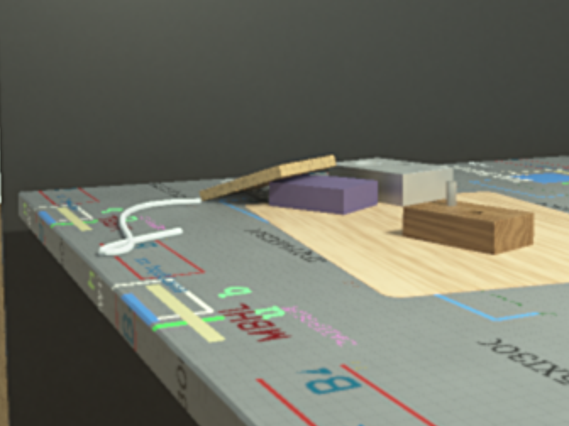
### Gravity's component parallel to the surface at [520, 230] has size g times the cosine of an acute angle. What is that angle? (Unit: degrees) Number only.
0

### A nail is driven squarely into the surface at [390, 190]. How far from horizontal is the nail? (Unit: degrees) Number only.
0

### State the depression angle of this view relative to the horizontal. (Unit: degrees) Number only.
11

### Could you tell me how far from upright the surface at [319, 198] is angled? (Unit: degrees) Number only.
0

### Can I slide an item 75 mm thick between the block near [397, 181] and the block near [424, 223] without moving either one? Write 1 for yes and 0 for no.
1

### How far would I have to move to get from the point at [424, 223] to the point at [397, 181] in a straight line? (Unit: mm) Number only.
172

